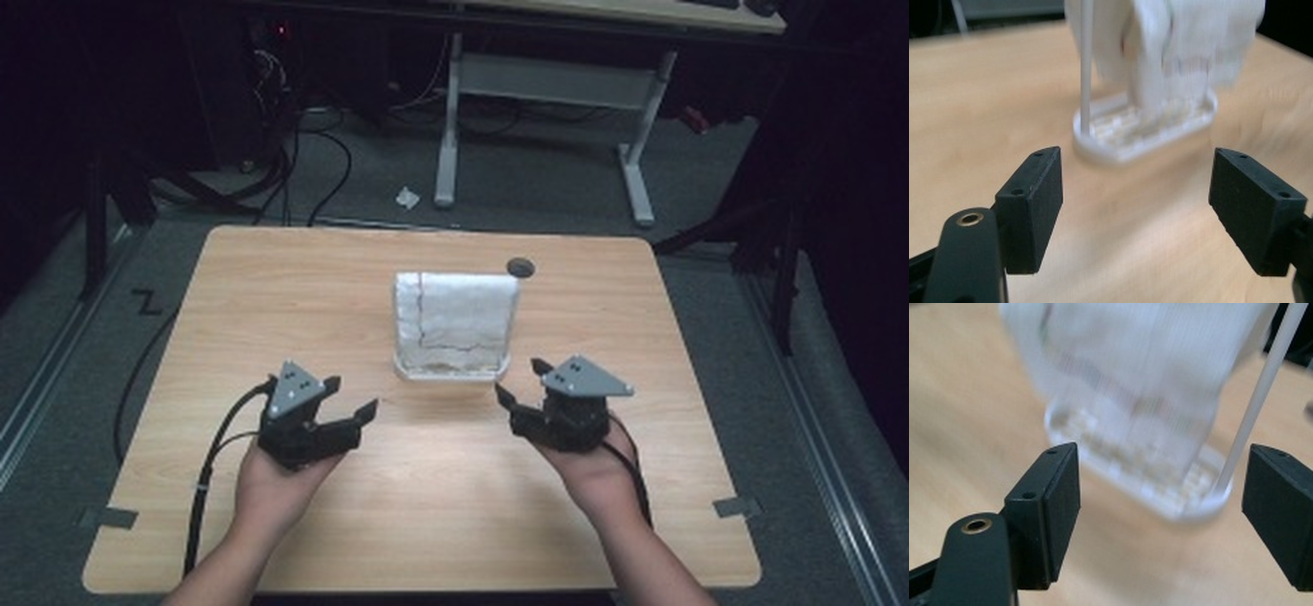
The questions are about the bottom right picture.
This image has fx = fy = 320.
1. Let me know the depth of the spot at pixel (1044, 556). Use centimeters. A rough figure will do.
The camera is 8cm from the spot at pixel (1044, 556).
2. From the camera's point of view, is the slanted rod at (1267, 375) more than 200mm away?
no
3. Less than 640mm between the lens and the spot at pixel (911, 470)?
yes
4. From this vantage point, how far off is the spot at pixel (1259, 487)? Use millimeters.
The spot at pixel (1259, 487) sits about 92mm away.
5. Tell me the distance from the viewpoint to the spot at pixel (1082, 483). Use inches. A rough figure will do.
Maybe 10in.
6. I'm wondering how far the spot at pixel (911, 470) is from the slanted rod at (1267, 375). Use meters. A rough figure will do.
That's roughly 0.26m.
